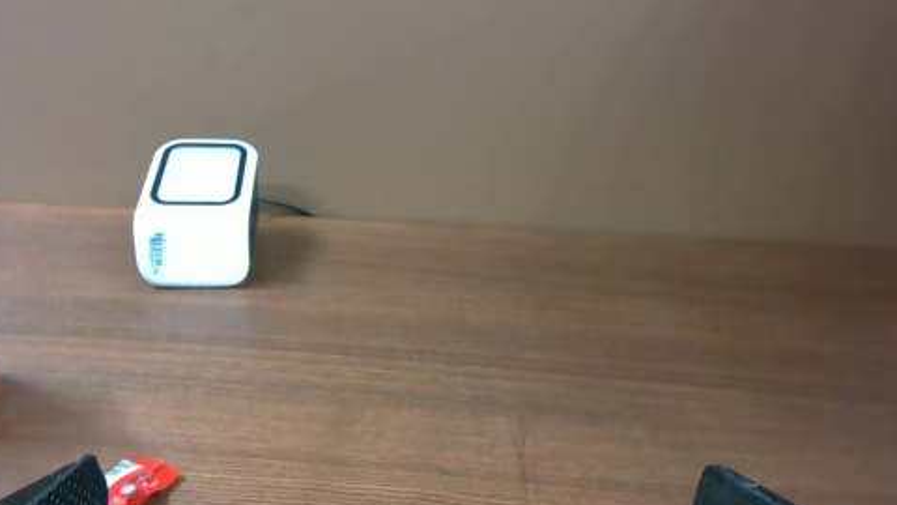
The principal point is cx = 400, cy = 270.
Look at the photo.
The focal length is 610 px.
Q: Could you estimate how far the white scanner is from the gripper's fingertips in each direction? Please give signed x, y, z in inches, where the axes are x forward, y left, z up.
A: 15.0, 6.3, 3.3
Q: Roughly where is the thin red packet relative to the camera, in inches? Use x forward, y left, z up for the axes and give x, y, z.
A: 12.0, 5.1, -4.1
